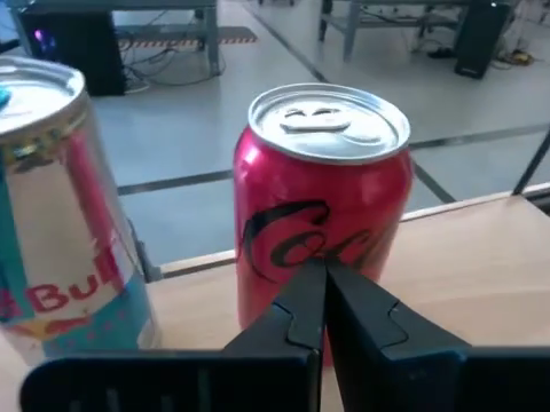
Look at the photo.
- How far does the camera sit from the spot at pixel (100, 33)? Give it in m.
= 2.29
- Please determine how far apart the spot at pixel (100, 33) and the spot at pixel (212, 189) are. Give it in m.
= 1.34
- what is distance of the spot at pixel (274, 24) to the camera
Give it in m.
= 3.95
- depth of the spot at pixel (297, 93)
Give it in m.
= 0.14
- Okay, the spot at pixel (173, 22) versus the spot at pixel (212, 189): which one's closer to the camera?
= spot at pixel (212, 189)
